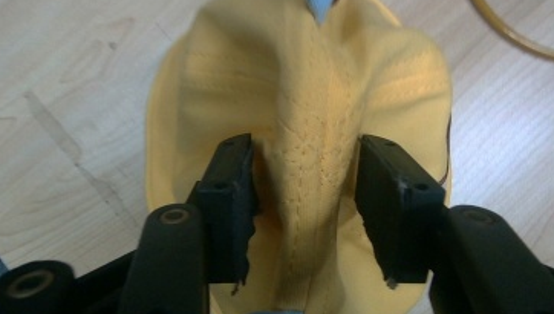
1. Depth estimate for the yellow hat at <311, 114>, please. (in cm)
8.6
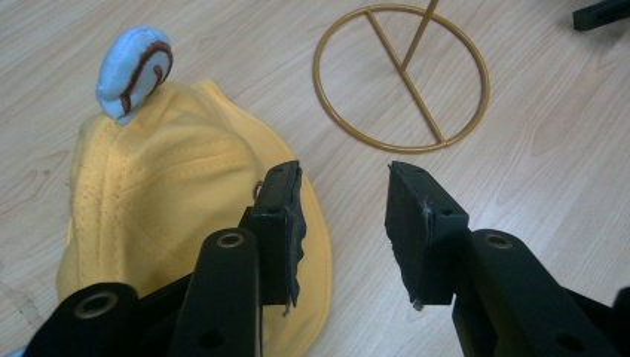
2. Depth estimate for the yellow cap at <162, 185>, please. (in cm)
13.3
